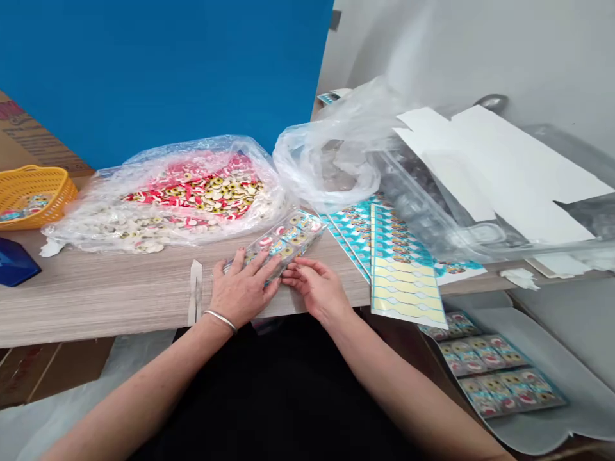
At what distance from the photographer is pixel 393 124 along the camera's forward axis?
554 millimetres

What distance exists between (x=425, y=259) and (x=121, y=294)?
0.65m

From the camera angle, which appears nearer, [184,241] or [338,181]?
[184,241]

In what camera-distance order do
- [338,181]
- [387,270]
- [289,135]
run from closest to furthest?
1. [289,135]
2. [387,270]
3. [338,181]

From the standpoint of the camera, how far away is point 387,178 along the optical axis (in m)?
0.56

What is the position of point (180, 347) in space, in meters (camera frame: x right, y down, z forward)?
(-0.162, 0.200, 0.227)

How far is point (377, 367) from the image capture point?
0.28 metres

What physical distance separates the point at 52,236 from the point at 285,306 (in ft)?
1.71

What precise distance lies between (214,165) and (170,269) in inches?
14.03

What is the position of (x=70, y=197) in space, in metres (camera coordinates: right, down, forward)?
(-0.611, -0.115, 0.393)

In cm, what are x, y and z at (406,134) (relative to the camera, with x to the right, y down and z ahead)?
(22.4, -30.4, 53.9)

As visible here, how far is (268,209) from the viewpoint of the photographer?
468 mm

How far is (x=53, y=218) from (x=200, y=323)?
0.52 m

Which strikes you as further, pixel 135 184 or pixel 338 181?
pixel 338 181

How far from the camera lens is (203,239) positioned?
41.1 centimetres

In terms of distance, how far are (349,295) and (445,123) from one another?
57.2 centimetres

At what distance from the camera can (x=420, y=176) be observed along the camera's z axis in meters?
0.55

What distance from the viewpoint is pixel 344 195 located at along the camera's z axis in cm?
52.5

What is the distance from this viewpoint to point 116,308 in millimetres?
320

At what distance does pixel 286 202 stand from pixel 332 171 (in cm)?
22.1

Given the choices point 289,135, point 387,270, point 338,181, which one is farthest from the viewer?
point 338,181

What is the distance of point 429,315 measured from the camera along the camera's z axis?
41.4cm
